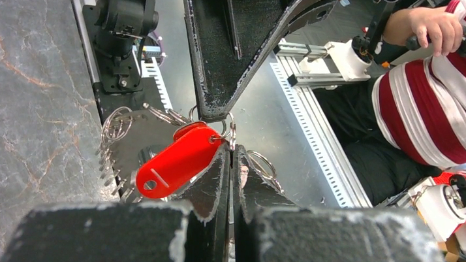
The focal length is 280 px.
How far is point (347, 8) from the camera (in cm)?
371.7
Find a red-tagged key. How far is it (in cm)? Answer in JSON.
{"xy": [185, 158], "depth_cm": 14.2}
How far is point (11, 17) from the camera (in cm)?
46.0
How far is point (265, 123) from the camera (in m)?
0.665
